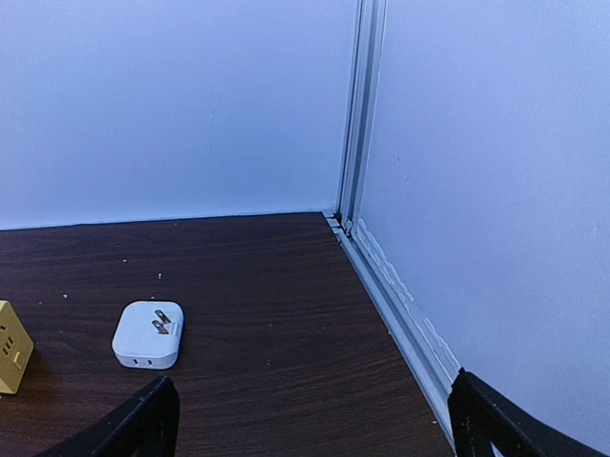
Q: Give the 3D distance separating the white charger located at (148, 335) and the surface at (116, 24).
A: 385 millimetres
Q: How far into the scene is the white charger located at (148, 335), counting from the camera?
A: 232 millimetres
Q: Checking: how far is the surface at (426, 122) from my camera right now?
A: 316 millimetres
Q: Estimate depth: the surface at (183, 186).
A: 444 millimetres
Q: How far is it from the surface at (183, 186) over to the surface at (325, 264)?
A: 237 millimetres
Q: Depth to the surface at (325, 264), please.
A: 370 millimetres
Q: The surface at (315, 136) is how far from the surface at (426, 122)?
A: 185 millimetres
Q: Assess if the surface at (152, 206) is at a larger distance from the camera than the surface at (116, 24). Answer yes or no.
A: yes
